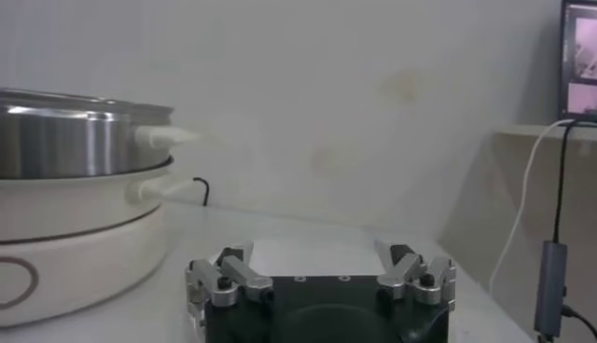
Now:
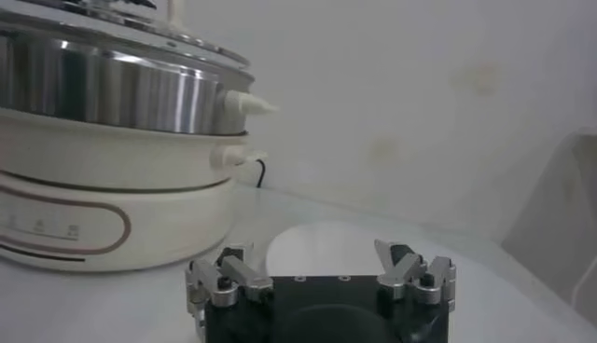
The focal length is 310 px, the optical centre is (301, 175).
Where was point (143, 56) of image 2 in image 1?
[43, 107]
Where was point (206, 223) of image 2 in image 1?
[131, 259]
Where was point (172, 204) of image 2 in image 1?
[88, 246]
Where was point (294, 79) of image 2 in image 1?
[232, 99]
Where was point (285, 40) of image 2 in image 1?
[221, 61]
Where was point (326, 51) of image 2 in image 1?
[262, 71]
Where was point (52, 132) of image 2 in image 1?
out of view
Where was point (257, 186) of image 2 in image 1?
[204, 205]
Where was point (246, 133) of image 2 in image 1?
[171, 162]
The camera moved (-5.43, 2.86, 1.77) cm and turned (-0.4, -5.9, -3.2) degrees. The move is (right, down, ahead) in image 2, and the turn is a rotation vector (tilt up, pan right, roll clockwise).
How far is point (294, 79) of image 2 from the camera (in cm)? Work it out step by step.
Match in image 1: (232, 99)
Lens distortion: small
Corrected for the turn = (232, 99) rotated by (0.4, 5.9, 3.2) degrees = (269, 95)
Disparity in x = 269 − 294 = -25 px
Pixels from centre = 269 − 301 = -32 px
Depth = (focal length × move right − pixels from centre × move ahead) ÷ disparity = (310 × (-5.43) − (-32) × 1.77) ÷ (-25) = (-1683.3 − (-56.64)) ÷ (-25) = -1626.66 ÷ (-25) = 65.1 cm
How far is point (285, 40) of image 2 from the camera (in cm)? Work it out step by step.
Match in image 1: (221, 61)
Lens distortion: small
Corrected for the turn = (221, 61) rotated by (0.4, 5.9, 3.2) degrees = (260, 57)
Disparity in x = 260 − 285 = -25 px
Pixels from centre = 260 − 301 = -41 px
Depth = (focal length × move right − pixels from centre × move ahead) ÷ disparity = (310 × (-5.43) − (-41) × 1.77) ÷ (-25) = (-1683.3 − (-72.57)) ÷ (-25) = -1610.73 ÷ (-25) = 64.4 cm
